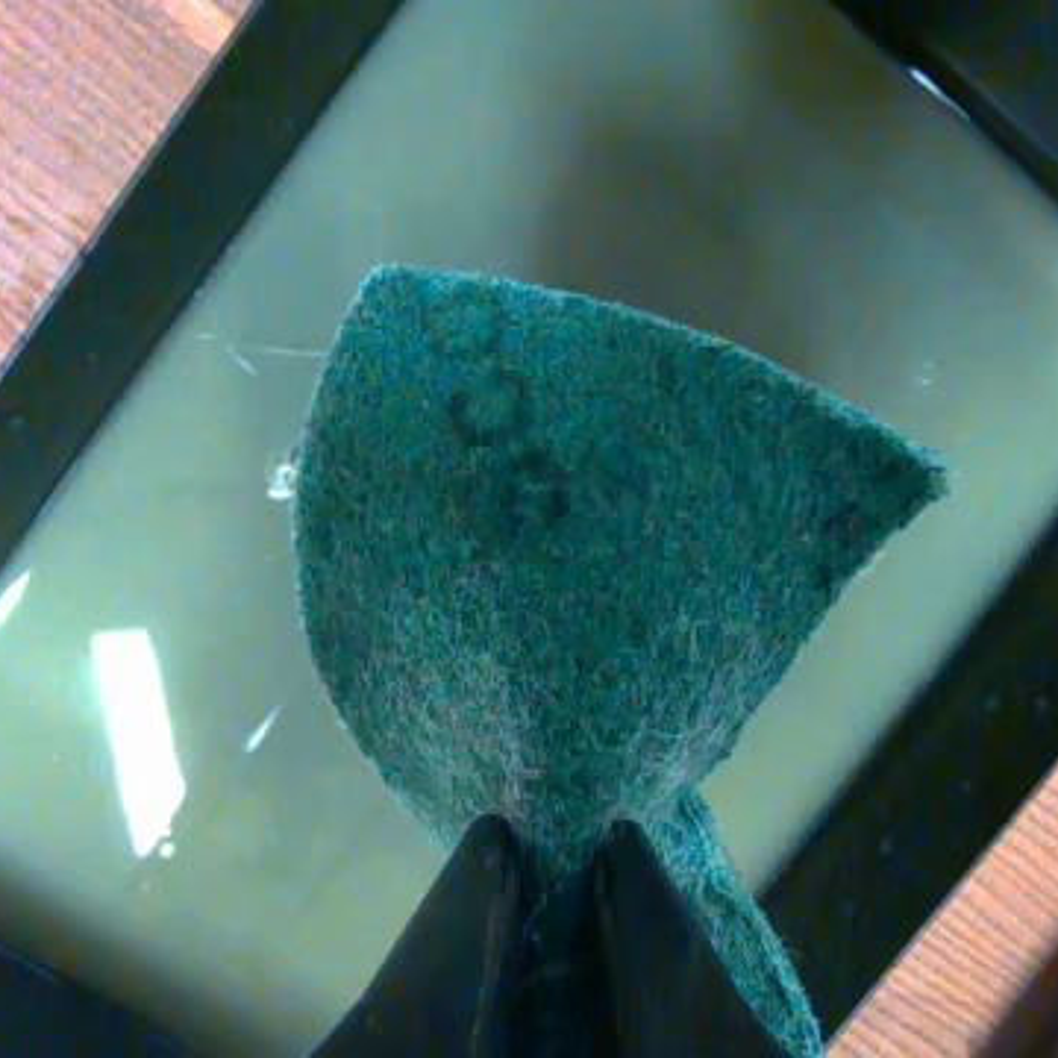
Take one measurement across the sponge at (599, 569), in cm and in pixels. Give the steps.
Real span ~ 5.1 cm
Edges: (535, 858), (655, 319)
Span in the image = sqrt((655 - 535)**2 + (858 - 319)**2) = 552 px
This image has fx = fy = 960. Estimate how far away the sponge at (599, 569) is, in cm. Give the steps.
Distance from the camera = focal length * real span / span in the image = 960 * 5.1 / 552 = 8.9 cm
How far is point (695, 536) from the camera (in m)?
0.09
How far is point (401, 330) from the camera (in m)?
0.09
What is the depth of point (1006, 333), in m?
0.20
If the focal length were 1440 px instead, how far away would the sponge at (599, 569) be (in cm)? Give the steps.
Distance from the camera = focal length * real span / span in the image = 1440 * 5.1 / 552 = 13.3 cm
